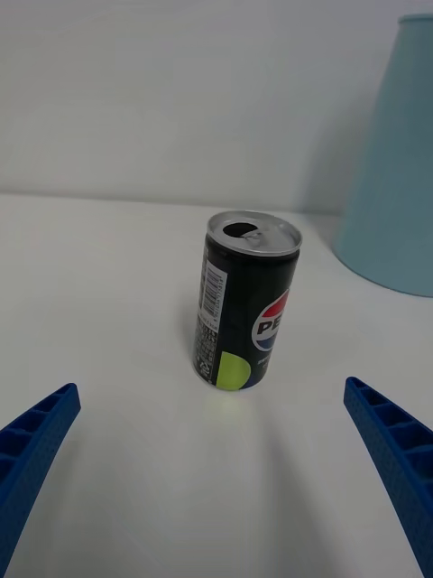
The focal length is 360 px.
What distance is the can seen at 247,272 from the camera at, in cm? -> ~18.0cm.
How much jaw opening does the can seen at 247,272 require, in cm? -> ~4.9cm.
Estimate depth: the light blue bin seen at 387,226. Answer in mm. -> ~334mm.
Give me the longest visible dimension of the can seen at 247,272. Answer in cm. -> ~11.4cm.
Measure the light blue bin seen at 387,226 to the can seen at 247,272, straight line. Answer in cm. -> ~21.8cm.
